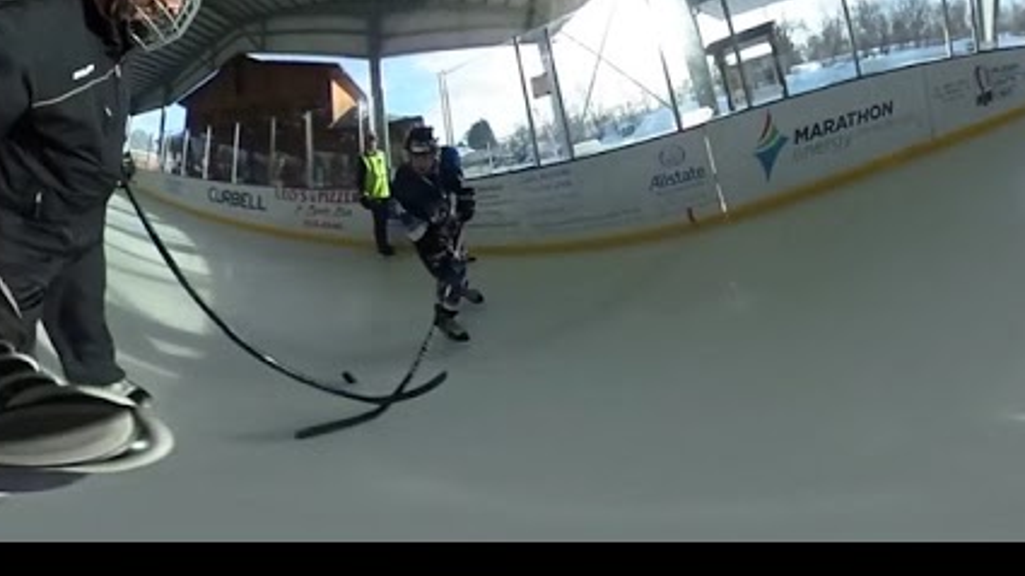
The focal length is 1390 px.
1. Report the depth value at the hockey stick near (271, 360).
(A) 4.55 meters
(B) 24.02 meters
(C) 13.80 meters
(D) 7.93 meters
A
